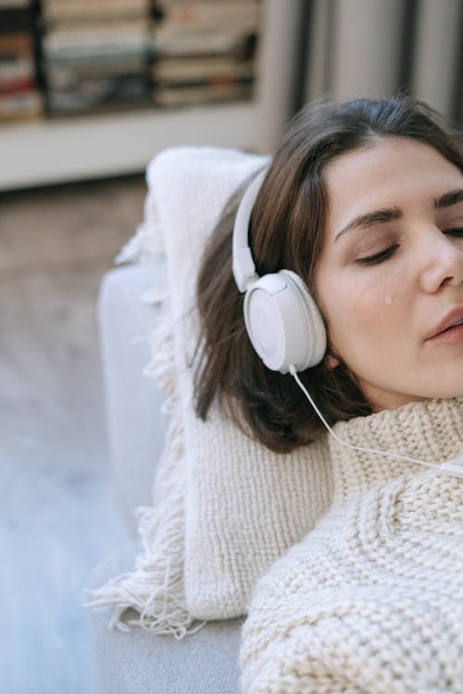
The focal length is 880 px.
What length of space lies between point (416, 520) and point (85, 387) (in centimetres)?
130

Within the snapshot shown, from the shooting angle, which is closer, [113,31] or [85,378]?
[85,378]

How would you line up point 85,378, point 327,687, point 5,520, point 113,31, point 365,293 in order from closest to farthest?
point 327,687 < point 365,293 < point 5,520 < point 85,378 < point 113,31

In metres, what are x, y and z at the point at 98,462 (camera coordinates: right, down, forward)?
(-0.29, 0.25, 1.89)

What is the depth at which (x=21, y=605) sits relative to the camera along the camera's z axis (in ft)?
5.17

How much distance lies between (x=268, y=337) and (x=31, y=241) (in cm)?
188

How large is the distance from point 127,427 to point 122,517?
32 cm

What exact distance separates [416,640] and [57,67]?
2446mm

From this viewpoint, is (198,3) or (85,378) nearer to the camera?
(85,378)

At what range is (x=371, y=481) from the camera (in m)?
1.02

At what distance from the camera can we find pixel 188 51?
115 inches

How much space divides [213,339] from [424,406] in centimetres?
33

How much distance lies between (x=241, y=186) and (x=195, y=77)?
182cm

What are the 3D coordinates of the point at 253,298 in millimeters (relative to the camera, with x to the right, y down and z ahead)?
(26, -58, 1050)

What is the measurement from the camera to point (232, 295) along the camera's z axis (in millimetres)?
1196

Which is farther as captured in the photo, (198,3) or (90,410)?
(198,3)

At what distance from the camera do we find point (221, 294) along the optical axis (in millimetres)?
1210

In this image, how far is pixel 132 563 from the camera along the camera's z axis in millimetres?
1146

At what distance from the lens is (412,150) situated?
105cm

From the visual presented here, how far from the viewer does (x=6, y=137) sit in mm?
2887

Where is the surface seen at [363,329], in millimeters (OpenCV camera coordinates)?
(152, -20, 1007)

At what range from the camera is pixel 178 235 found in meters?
1.37

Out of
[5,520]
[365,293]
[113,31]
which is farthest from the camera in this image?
[113,31]
